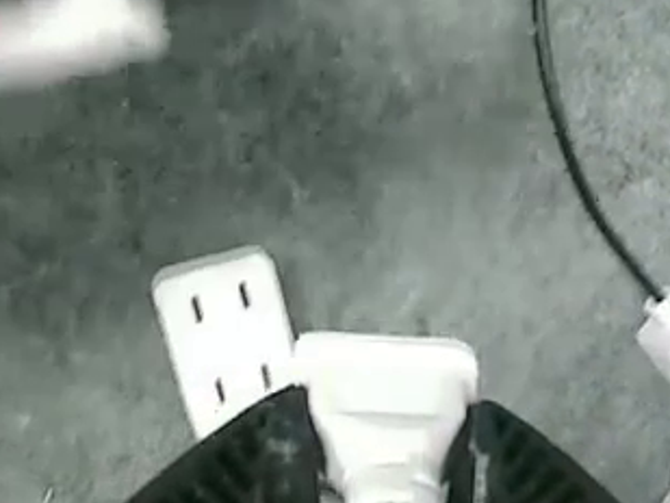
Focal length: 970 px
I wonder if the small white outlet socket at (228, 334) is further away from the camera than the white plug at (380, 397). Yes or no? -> Yes.
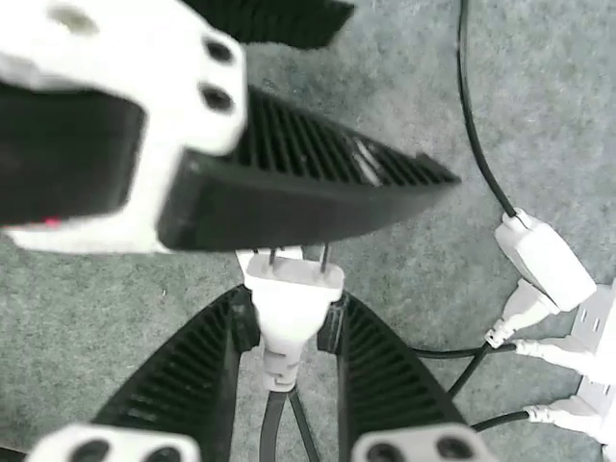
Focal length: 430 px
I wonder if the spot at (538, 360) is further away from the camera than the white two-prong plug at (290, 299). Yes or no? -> Yes.
